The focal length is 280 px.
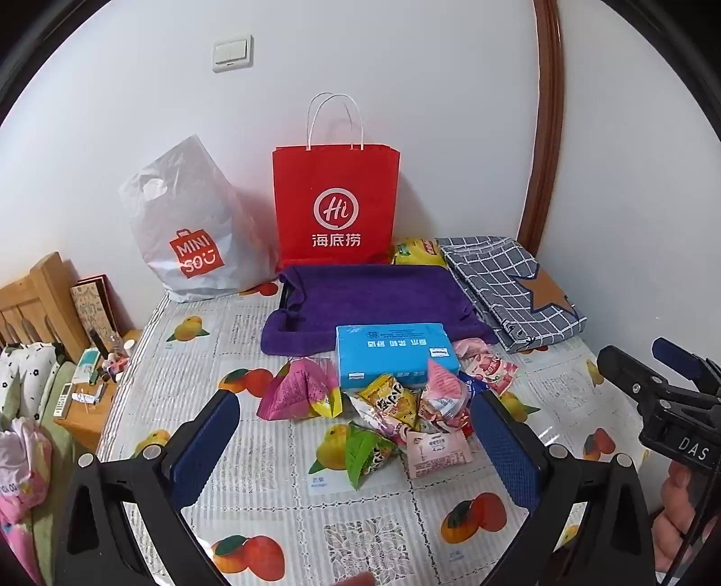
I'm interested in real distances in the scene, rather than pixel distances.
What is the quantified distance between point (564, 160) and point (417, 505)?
0.85 metres

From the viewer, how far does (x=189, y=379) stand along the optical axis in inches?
14.03

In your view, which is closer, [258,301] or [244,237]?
[244,237]

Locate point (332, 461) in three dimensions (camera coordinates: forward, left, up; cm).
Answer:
(28.1, 2.6, -16.7)

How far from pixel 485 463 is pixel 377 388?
0.17 m

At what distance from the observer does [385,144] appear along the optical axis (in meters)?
0.54

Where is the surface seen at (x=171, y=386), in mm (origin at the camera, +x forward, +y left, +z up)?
(340, 277, -111)

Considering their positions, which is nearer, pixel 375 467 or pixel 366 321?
pixel 375 467

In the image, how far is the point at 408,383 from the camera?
34.3 cm

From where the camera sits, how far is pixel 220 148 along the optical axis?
0.47 metres

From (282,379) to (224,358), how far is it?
0.443 ft

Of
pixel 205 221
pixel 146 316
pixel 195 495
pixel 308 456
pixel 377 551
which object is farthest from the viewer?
pixel 146 316

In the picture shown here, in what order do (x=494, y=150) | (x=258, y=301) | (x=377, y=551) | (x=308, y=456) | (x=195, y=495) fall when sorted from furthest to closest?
1. (x=494, y=150)
2. (x=258, y=301)
3. (x=308, y=456)
4. (x=377, y=551)
5. (x=195, y=495)

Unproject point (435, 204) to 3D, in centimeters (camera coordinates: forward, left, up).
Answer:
(64.6, -20.3, 27.6)

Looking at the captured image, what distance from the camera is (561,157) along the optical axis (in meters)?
0.51

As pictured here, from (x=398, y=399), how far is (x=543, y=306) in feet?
1.39

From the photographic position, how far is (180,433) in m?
0.07

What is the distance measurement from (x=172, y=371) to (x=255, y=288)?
249 mm

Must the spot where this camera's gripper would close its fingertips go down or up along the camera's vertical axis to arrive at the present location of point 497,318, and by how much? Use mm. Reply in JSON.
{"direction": "up", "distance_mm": 26}

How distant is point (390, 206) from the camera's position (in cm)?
50.2

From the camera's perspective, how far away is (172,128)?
1.350ft

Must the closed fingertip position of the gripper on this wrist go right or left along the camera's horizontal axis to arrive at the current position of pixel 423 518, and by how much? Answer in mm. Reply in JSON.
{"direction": "right", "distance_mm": 72}

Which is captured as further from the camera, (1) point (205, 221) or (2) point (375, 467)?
(1) point (205, 221)

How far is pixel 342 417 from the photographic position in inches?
13.07

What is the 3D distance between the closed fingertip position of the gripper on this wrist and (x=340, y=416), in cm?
22.3

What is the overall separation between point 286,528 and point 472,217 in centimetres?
77.8

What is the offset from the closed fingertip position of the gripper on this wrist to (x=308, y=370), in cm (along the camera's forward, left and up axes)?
(18.3, 5.4, -3.2)
